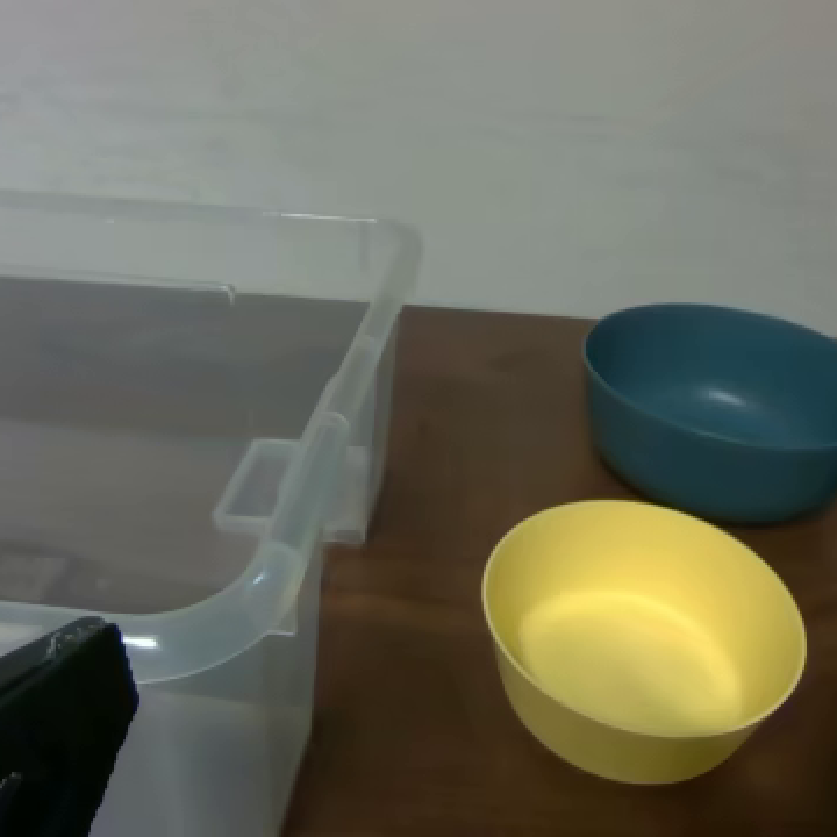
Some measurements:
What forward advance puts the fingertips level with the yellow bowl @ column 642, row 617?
19.3 centimeters
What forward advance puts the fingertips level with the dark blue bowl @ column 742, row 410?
37.5 centimeters
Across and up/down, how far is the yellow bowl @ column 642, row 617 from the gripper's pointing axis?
right 7.0 centimeters; down 14.7 centimeters
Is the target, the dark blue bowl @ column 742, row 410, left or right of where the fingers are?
right
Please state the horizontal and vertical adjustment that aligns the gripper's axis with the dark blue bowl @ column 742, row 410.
right 16.8 centimeters; down 12.8 centimeters
